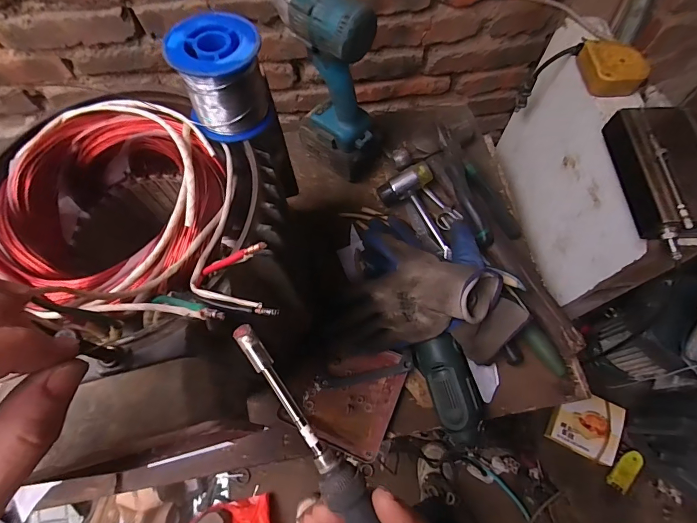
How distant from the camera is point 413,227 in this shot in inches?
21.94

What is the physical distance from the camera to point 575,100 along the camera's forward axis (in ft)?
1.75

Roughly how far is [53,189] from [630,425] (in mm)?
1373

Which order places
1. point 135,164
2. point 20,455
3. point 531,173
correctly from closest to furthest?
1. point 20,455
2. point 135,164
3. point 531,173

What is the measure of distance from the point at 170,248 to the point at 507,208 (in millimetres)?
458

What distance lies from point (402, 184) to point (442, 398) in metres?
0.28

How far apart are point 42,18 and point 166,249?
0.62m

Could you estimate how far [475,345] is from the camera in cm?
45.7

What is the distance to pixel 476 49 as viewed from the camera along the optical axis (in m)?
0.77

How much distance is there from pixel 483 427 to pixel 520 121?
33.97 inches

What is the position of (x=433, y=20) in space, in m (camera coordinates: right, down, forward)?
(0.150, -0.425, 0.702)

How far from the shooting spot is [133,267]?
25.8 centimetres

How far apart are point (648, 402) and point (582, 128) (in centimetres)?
93.6

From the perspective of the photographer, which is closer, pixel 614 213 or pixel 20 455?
pixel 20 455

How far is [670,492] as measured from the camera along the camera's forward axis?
3.462 ft

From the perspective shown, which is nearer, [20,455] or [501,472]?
[20,455]

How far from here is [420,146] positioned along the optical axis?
57.1cm

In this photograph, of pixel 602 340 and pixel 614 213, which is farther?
pixel 602 340

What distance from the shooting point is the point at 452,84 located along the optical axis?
845 mm

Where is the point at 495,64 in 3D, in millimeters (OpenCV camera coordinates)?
(300, -402, 810)

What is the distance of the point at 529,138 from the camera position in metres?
0.66

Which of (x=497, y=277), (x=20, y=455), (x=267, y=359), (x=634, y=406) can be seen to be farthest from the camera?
(x=634, y=406)

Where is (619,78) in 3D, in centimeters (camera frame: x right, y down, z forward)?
(32.0, -21.6, 46.9)
